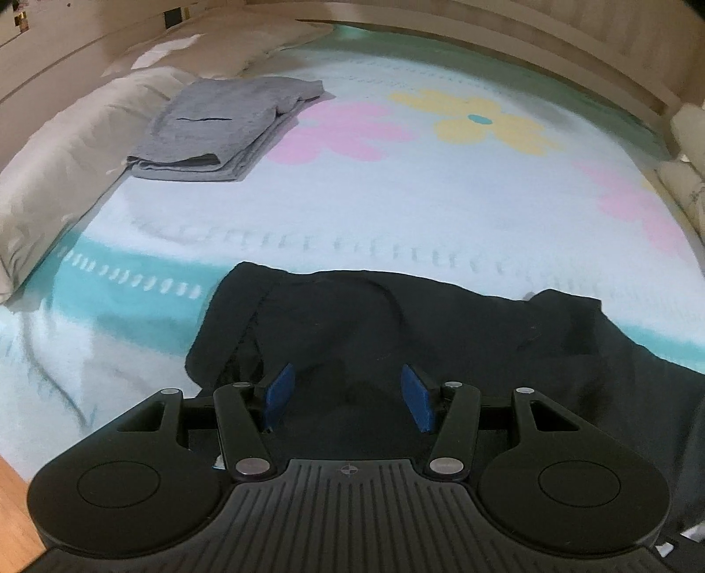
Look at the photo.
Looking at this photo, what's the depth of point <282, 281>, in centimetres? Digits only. 25.4
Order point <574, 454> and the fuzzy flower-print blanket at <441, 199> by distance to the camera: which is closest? point <574, 454>
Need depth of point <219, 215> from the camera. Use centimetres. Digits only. 34.2
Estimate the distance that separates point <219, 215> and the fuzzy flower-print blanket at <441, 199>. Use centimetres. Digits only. 26.3
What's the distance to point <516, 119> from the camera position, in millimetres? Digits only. 562
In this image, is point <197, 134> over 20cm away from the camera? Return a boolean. true
